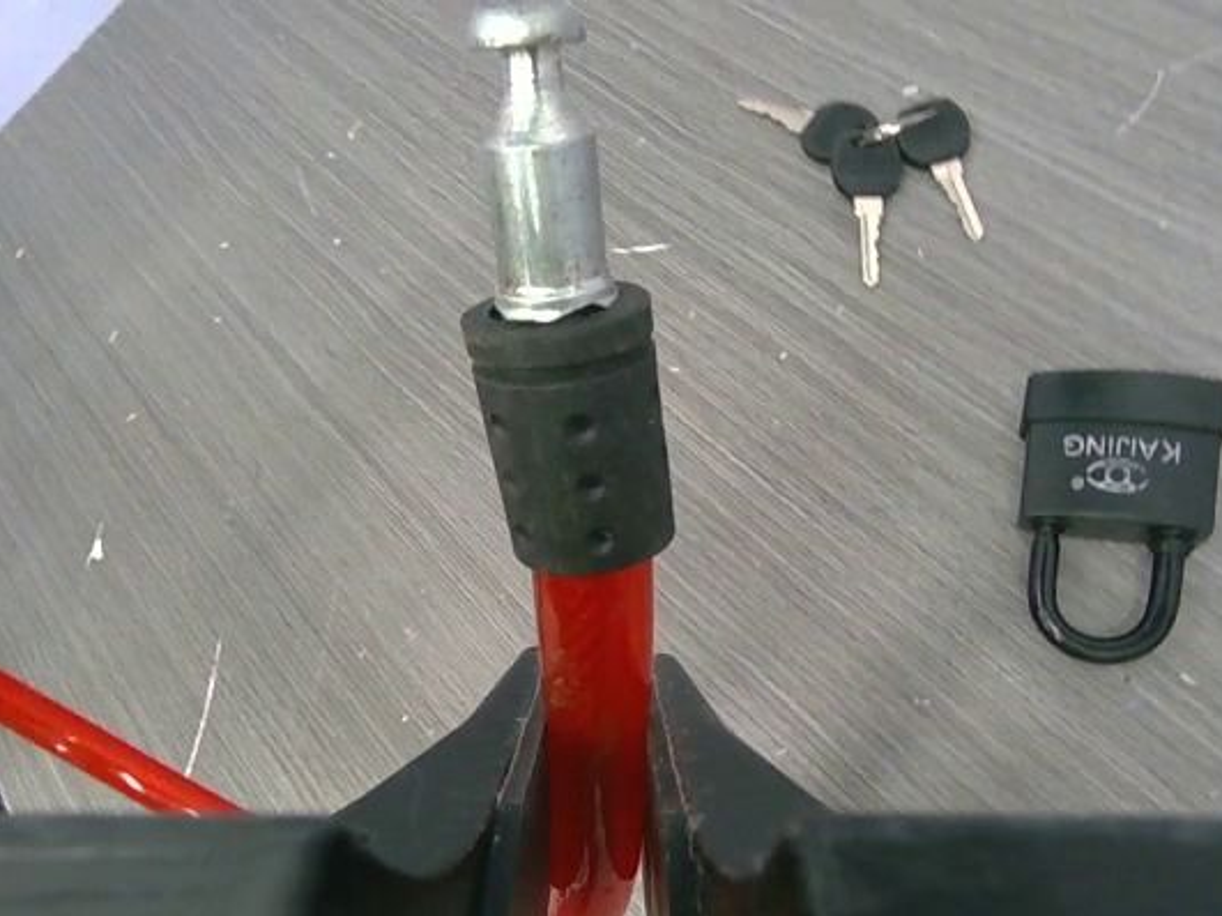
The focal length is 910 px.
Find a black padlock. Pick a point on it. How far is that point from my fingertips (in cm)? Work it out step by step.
Where the fingertips would meet: pixel (598, 671), depth: about 14.9 cm
Black padlock: pixel (1121, 443), depth: about 26.9 cm
Forward = object depth - fingertip depth = 26.9 - 14.9 = 12.0 cm
Right of the fingertips: about 15.5 cm
Down from the fingertips: about -5.4 cm
Straight-line distance = sqrt(forward^2 + right^2 + down^2) = sqrt(12.0^2 + 15.5^2 + (-5.4)^2) = 20.3 cm
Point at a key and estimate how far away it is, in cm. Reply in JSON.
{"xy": [866, 159], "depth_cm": 34.6}
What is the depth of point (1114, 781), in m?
0.267
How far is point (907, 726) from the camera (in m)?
0.291
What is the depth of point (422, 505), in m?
0.377
